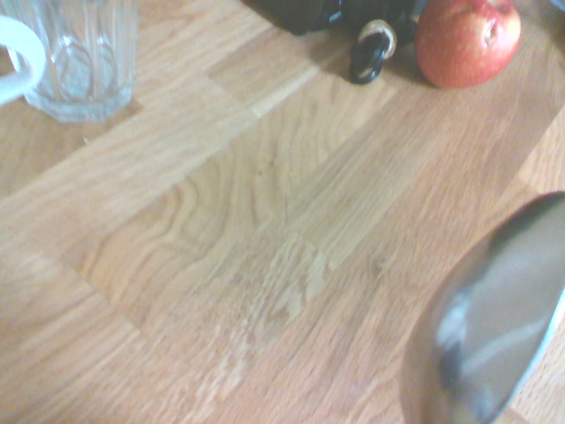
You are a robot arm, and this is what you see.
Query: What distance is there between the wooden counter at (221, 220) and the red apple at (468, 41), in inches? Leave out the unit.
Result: 8.0
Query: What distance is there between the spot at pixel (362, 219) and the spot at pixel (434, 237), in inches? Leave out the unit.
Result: 1.8
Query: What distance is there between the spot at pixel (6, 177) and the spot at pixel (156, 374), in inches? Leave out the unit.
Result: 5.0
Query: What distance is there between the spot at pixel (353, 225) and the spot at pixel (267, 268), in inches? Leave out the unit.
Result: 2.4
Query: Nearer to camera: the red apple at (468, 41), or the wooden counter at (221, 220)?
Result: wooden counter
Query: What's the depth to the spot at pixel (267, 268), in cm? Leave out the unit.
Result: 28.3
